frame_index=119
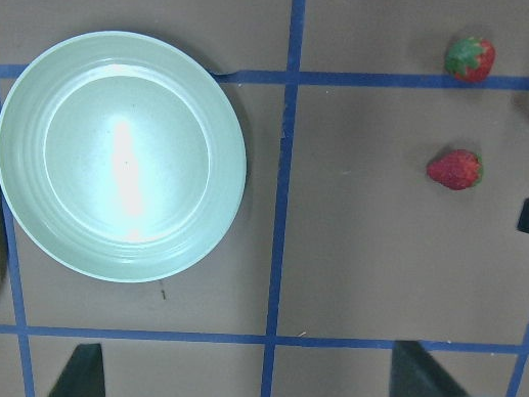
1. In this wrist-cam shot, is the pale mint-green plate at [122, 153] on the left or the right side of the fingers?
left
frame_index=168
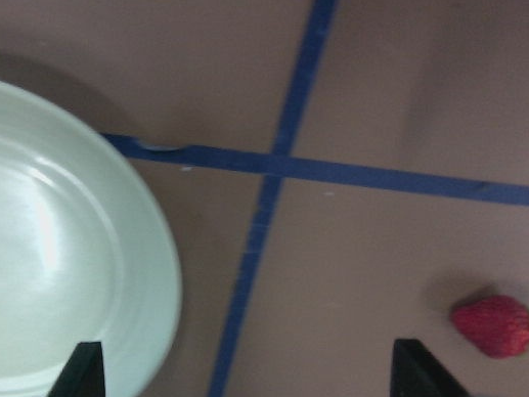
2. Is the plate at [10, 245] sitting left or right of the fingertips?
left
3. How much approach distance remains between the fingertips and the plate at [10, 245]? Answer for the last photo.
around 6.1 centimeters
